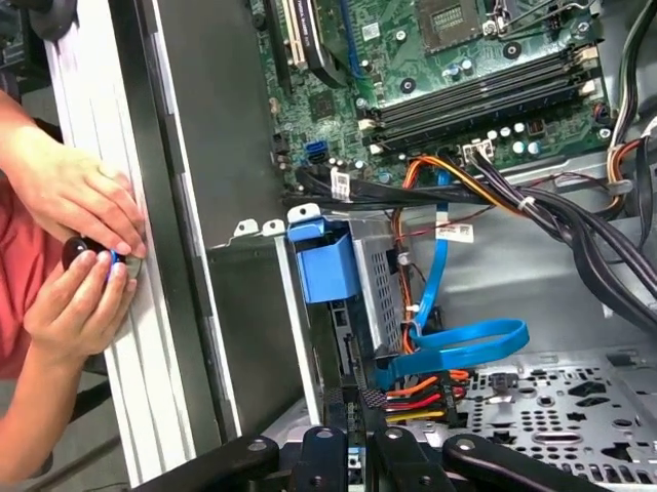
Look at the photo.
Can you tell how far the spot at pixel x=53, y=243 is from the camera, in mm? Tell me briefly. Seen from the camera, the spot at pixel x=53, y=243 lies at a depth of 659 millimetres.
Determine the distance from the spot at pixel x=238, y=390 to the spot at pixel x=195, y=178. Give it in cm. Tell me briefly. The spot at pixel x=238, y=390 and the spot at pixel x=195, y=178 are 12.5 centimetres apart.
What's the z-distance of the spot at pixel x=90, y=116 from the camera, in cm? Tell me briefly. The spot at pixel x=90, y=116 appears at a camera distance of 47.1 centimetres.
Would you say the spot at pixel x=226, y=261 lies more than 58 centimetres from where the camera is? No.
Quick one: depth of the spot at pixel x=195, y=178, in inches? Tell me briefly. From the viewpoint of this photo, the spot at pixel x=195, y=178 is 8.6 inches away.
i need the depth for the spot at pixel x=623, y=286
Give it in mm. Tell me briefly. The camera sees the spot at pixel x=623, y=286 at a depth of 183 millimetres.
